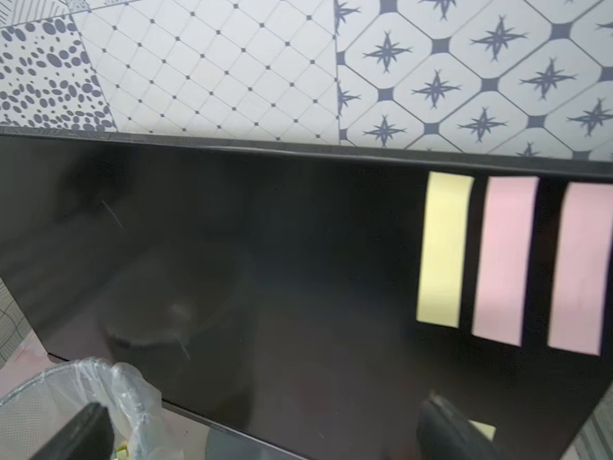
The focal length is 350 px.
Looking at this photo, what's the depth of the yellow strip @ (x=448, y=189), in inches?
About 7.1 in
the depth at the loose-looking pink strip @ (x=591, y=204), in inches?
About 6.3 in
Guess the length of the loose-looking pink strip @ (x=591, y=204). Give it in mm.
About 74 mm
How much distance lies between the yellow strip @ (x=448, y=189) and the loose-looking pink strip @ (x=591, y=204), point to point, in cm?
About 5.9 cm
